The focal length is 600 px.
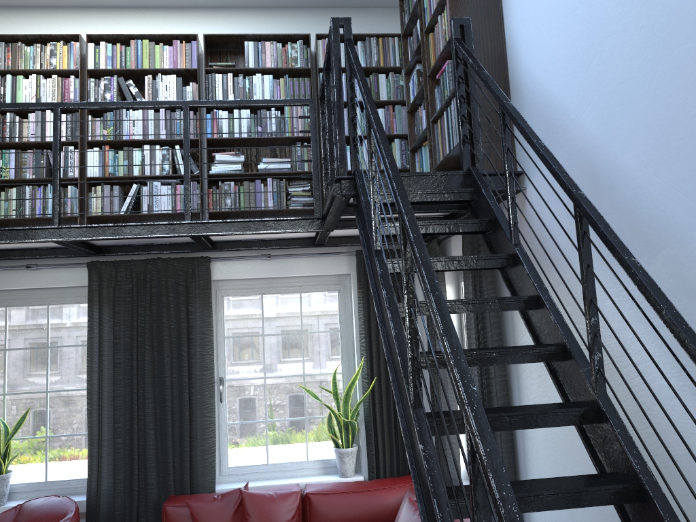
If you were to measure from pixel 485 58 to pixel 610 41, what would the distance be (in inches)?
40.1

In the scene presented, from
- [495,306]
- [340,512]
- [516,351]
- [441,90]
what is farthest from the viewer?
[340,512]

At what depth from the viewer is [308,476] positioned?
15.8ft

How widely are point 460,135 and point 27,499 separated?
4206mm

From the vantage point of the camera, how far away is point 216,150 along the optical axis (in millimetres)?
4970

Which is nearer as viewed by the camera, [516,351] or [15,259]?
[516,351]

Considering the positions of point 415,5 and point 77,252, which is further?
point 77,252

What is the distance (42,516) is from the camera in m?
4.04

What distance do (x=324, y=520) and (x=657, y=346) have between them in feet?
10.00

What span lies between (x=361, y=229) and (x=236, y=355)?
2.55 metres

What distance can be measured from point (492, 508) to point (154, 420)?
3.94 m

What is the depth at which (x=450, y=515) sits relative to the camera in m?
1.42

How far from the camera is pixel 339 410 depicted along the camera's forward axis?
15.8 ft

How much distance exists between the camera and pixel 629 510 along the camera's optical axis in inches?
66.1

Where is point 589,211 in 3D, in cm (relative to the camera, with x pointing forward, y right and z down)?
(181, 73, -8)

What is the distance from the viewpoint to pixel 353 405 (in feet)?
16.2

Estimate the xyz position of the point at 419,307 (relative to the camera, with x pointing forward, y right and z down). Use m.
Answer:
(1.67, 0.20, 0.20)

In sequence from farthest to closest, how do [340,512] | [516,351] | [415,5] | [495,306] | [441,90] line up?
[340,512] → [415,5] → [441,90] → [495,306] → [516,351]

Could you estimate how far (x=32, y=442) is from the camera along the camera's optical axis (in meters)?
4.66

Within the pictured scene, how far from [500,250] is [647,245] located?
26.2 inches

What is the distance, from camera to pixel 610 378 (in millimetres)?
2290

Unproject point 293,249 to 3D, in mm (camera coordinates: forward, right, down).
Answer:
(4932, -443, 106)

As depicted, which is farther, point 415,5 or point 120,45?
point 120,45
